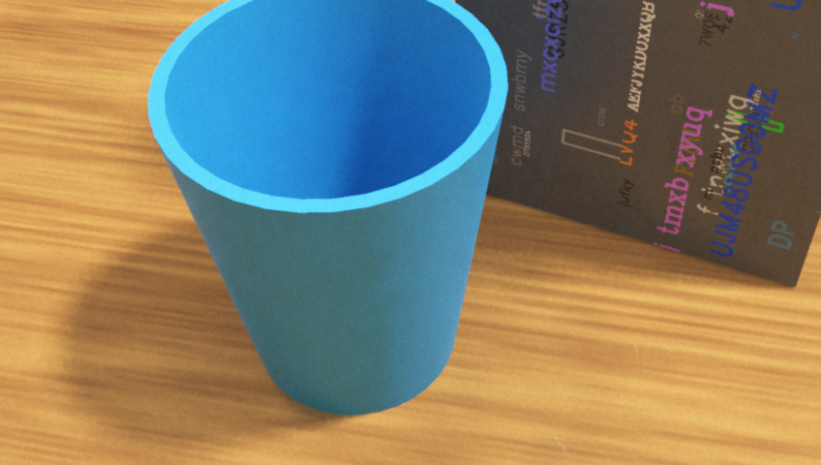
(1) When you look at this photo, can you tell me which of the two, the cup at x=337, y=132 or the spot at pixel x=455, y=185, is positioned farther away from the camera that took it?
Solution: the cup at x=337, y=132
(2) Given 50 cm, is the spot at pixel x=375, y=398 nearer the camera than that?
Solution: yes
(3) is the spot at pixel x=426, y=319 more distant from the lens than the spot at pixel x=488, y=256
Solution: no
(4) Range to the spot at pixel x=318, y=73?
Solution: 24.0 cm
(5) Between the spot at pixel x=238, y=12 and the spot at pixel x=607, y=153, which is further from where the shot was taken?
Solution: the spot at pixel x=607, y=153
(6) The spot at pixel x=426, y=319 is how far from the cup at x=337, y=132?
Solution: 5.1 cm
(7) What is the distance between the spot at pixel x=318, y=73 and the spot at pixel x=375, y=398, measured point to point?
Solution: 7.1 cm
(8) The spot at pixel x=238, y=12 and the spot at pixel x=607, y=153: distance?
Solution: 9.3 cm
